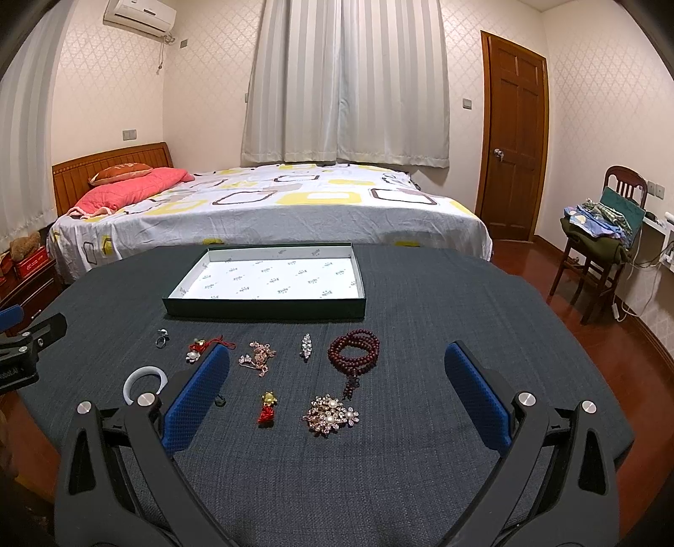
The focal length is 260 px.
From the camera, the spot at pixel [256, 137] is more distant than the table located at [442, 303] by 1414 mm.
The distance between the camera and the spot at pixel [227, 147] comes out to 1925 mm.
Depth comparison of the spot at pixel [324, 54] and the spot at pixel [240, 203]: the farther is the spot at pixel [324, 54].
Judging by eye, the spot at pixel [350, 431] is 219 mm from the camera.
